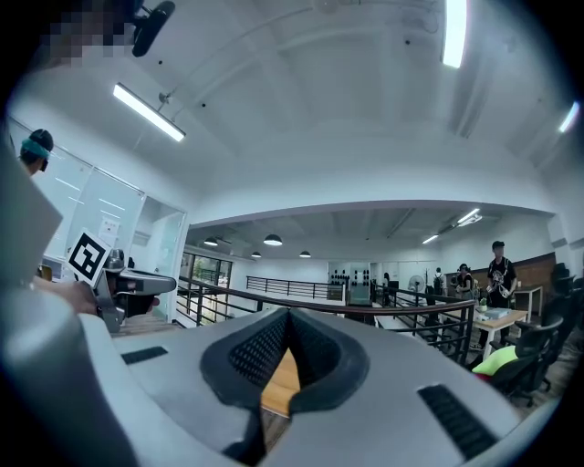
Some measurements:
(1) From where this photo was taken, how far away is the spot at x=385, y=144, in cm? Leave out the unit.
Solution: 148.6
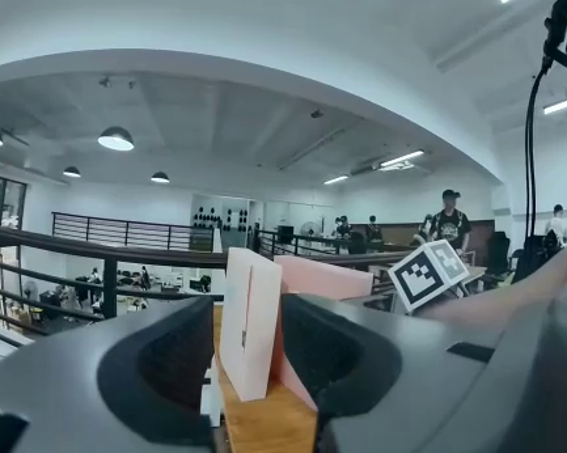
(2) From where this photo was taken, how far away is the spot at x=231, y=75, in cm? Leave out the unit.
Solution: 102.7
